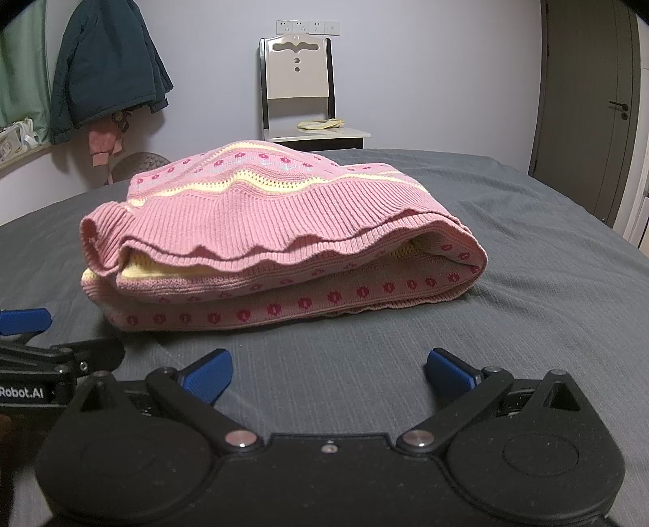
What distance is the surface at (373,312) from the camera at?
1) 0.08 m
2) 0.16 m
2
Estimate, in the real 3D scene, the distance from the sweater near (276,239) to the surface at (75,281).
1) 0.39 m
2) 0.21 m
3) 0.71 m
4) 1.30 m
2
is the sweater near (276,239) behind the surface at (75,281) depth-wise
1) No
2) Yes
1
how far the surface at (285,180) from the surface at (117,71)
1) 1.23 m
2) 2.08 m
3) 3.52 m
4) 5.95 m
1
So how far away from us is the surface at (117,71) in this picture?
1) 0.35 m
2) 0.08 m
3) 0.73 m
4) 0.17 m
3
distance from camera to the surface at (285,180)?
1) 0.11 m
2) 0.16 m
2
